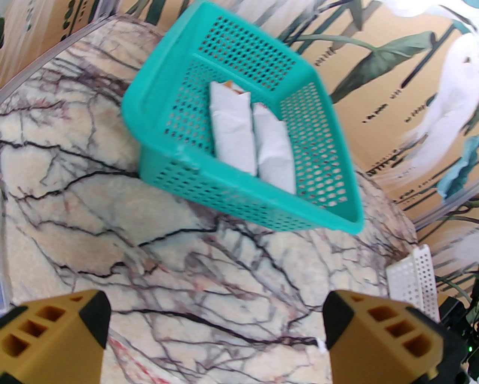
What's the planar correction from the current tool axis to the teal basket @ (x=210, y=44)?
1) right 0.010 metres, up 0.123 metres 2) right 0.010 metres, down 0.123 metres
1) right 0.010 metres, up 0.123 metres
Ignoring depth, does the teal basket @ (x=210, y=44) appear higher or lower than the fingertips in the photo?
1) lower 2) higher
2) higher
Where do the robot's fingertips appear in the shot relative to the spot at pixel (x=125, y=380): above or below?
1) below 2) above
2) above
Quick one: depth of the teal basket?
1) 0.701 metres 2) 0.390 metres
2) 0.390 metres
